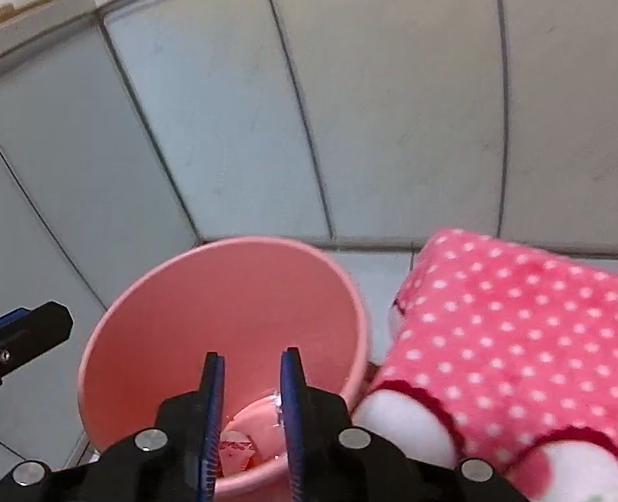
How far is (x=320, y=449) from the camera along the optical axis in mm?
80

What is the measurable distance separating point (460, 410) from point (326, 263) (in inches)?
5.84

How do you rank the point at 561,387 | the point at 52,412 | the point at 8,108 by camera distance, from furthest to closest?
the point at 52,412 → the point at 8,108 → the point at 561,387

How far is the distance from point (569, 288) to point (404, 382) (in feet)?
0.451

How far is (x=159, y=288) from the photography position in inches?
13.63

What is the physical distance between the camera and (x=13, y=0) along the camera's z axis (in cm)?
62.2

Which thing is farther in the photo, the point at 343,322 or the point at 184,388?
the point at 184,388

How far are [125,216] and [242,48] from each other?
0.436 metres

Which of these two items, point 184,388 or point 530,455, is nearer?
point 530,455

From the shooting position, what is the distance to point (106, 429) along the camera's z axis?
0.241m

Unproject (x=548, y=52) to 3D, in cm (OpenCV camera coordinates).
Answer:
(42.7, -33.6, 55.0)

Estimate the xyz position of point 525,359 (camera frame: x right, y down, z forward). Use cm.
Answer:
(13.6, 6.5, 22.0)

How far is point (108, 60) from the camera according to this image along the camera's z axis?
0.722m

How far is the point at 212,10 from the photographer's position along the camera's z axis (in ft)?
2.111

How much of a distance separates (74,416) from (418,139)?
87.6cm

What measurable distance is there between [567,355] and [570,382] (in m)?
0.019

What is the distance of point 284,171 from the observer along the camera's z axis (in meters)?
0.876

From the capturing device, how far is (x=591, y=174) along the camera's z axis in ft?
2.201

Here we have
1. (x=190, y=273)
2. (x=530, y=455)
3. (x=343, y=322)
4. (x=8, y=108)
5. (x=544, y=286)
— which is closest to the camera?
(x=530, y=455)

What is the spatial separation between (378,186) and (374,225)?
10.8 centimetres

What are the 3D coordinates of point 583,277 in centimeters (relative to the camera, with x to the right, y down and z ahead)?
(19.7, 1.7, 23.9)

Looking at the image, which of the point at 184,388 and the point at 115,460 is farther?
the point at 184,388

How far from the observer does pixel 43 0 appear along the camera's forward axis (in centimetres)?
52.9
